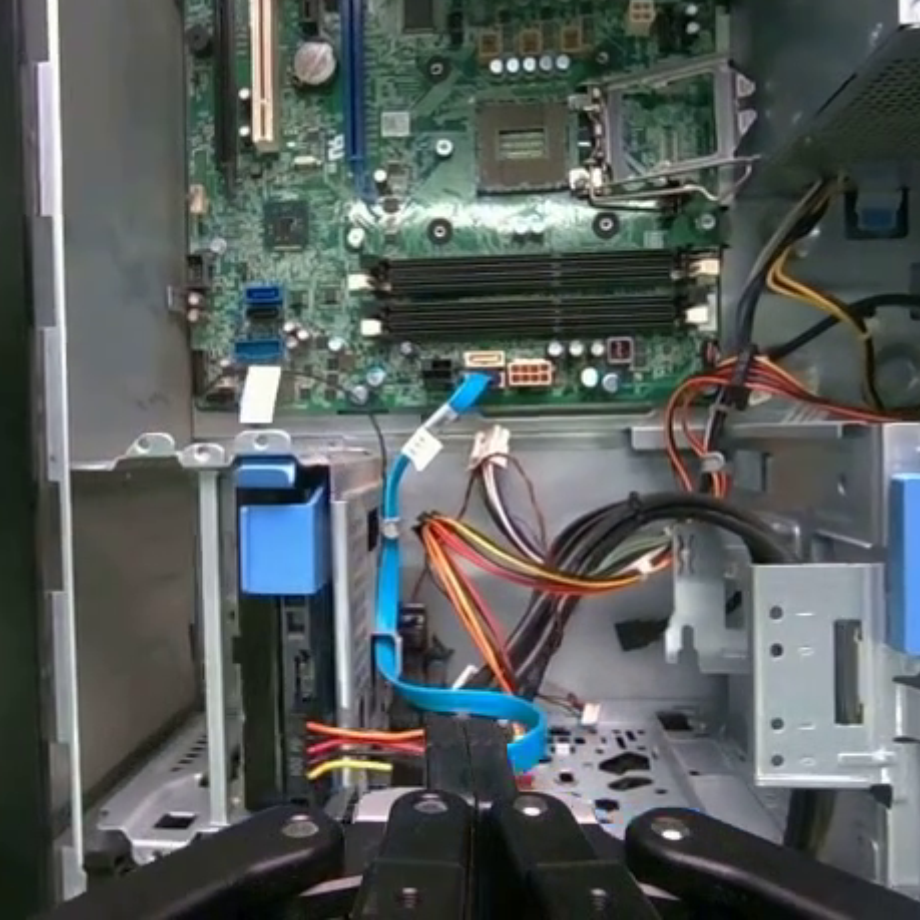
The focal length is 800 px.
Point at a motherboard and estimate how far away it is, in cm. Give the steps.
Position in the image: (462, 163)
Opposite edges: (191, 185), (726, 185)
Span in the image = 726 − 191 = 535 px
Actual span ≈ 24.4 cm
Depth = focal length × actual span ÷ span in the image = 800 × 24.4 ÷ 535 = 36.5 cm
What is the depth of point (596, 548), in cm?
33.0
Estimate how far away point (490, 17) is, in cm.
36.2
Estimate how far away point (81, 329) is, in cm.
29.2
